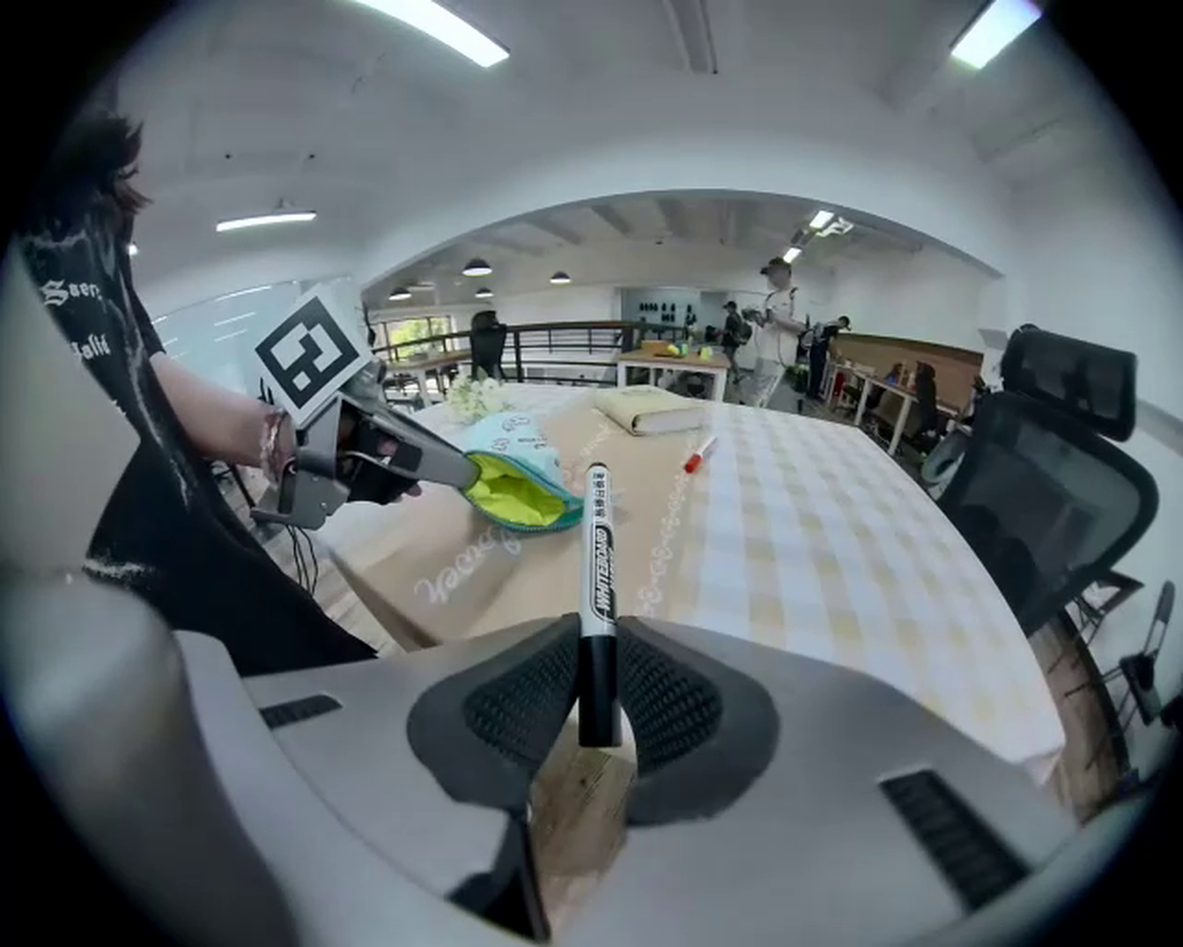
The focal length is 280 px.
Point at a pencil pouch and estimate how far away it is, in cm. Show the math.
Pixel: (520, 491)
Endpoints: (471, 502), (557, 456)
Apparent size = √((557 - 471)² + (502 - 456)²) = 98 px
Physical size ≈ 10.0 cm
Distance from the camera = focal length × physical size / apparent size = 280 × 10.0 / 98 = 28.6 cm
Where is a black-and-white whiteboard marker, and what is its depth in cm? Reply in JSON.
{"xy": [597, 590], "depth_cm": 11.4}
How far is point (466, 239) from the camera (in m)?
2.69
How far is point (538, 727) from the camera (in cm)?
7.5
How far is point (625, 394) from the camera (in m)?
0.61
